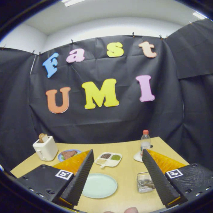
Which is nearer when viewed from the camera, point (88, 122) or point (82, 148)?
point (82, 148)

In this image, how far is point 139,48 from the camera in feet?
2.943

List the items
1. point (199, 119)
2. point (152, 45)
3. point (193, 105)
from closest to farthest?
1. point (199, 119)
2. point (193, 105)
3. point (152, 45)

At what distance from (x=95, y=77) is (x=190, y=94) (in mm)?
1019

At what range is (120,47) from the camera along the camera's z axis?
0.900m

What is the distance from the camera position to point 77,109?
957 mm

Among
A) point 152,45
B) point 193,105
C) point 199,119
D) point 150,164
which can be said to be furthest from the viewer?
point 152,45

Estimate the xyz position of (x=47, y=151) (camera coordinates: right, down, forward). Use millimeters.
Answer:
(-416, 340, 498)

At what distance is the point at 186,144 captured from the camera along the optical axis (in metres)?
0.753

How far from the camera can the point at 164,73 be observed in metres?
0.896

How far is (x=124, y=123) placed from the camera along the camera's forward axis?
95.9cm

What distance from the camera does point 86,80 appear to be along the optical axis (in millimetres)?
947

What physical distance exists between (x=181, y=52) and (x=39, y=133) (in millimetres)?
1966

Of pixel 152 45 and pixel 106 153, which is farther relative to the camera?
pixel 152 45

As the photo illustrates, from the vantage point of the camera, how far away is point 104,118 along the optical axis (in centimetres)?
96.3

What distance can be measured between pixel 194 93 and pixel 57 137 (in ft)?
5.113

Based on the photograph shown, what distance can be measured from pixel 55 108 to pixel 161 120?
115.2cm

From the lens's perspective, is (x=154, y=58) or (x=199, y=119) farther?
(x=154, y=58)

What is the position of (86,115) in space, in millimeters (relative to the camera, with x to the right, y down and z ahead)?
(-203, 104, 962)

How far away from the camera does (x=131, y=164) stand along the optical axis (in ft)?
1.552

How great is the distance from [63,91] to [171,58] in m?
1.314

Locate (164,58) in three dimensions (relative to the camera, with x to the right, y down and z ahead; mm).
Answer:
(660, -671, 871)

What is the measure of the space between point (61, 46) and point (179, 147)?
211.2cm
